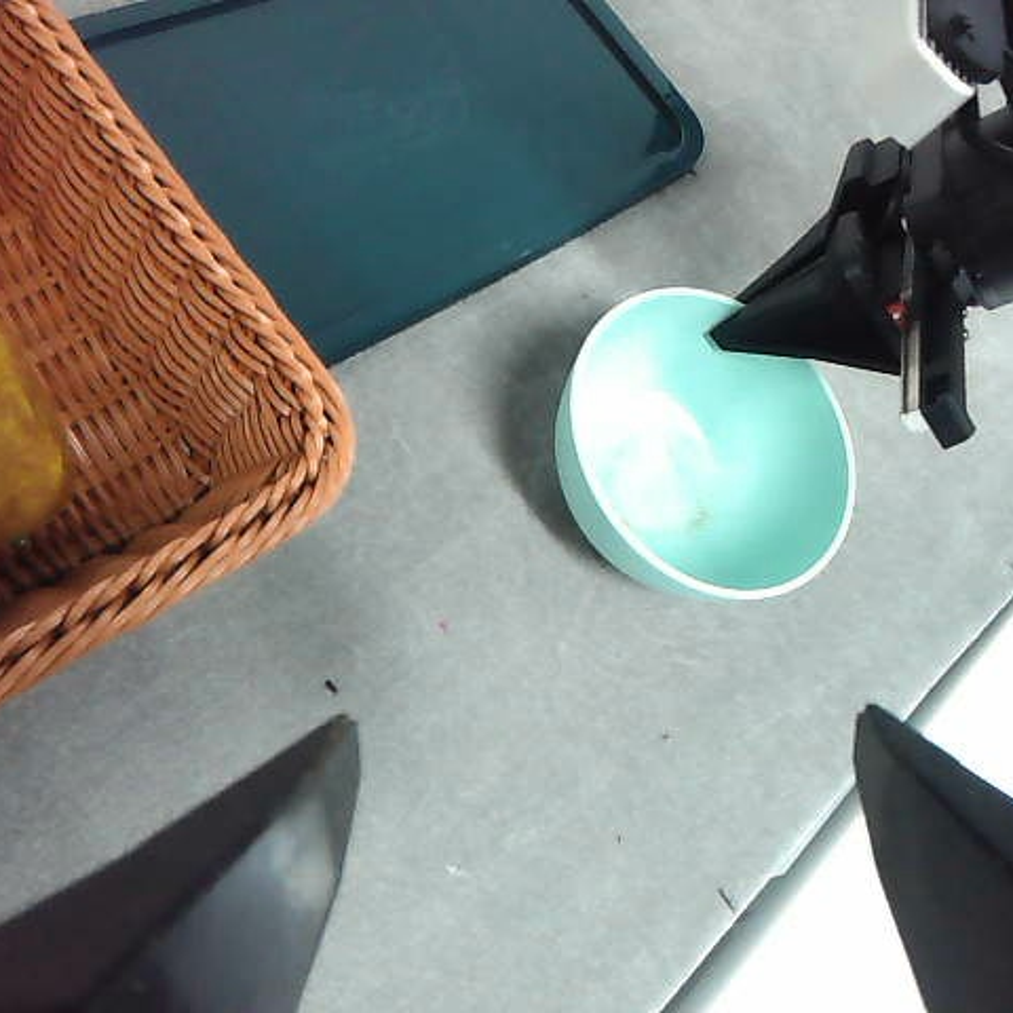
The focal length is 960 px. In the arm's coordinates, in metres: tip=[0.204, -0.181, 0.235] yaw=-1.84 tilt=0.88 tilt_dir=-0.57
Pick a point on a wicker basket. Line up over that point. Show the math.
Wicker basket: pixel (212, 437)
Where the gripper would land: (390, 891)
Offset right in the image ≈ -0.075 m
Offset up in the image ≈ 0.133 m
Image right, in the arm's axes = (cos(yaw), sin(yaw)) = (cos(-1.84), sin(-1.84)) = (-0.266, -0.964)
Image up, in the arm's axes = (-sin(yaw), cos(yaw)) = (0.964, -0.266)
Move = offset right · image right + offset up · image up = -0.075 · (-0.266, -0.964) + 0.133 · (0.964, -0.266) = (0.148, 0.037) m
Goal = tip + move = (0.204, -0.181) + (0.148, 0.037) = (0.352, -0.144) m
Length of the move = √(0.148² + 0.037²) = 0.153 m
Lined up to begin with (within 0.02 m)? 0.153 ≥ 0.02, so no
